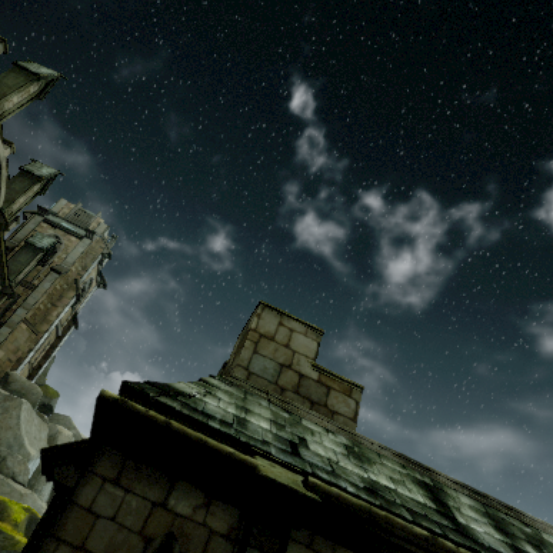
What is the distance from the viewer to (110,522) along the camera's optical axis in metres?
4.17

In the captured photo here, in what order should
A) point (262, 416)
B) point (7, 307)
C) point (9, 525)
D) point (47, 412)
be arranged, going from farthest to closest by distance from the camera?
point (47, 412), point (7, 307), point (9, 525), point (262, 416)

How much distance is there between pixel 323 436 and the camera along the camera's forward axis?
667 cm

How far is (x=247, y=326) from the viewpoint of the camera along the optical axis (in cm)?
850

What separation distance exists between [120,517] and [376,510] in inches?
105

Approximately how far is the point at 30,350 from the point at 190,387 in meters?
27.2

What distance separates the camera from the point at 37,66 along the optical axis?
21.2 m

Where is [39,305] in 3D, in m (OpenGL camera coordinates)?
(-16.46, -2.00, -30.00)

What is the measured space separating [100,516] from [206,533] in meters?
1.06

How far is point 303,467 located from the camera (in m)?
5.27

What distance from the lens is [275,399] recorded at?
7.18m

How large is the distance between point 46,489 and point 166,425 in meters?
28.9

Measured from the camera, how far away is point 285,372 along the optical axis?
7.76m

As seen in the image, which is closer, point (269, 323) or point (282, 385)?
point (282, 385)

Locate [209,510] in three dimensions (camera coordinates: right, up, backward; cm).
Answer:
(-71, -243, -459)

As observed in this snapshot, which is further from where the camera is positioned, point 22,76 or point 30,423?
point 30,423

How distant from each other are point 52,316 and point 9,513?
17.0m

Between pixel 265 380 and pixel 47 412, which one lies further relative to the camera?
pixel 47 412

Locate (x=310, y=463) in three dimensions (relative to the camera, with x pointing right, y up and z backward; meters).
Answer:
(0.39, -2.30, -5.57)

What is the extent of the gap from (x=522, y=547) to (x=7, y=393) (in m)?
26.1

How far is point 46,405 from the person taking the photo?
34589 millimetres

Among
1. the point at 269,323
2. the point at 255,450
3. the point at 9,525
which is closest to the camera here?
the point at 255,450

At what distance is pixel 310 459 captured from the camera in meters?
5.69
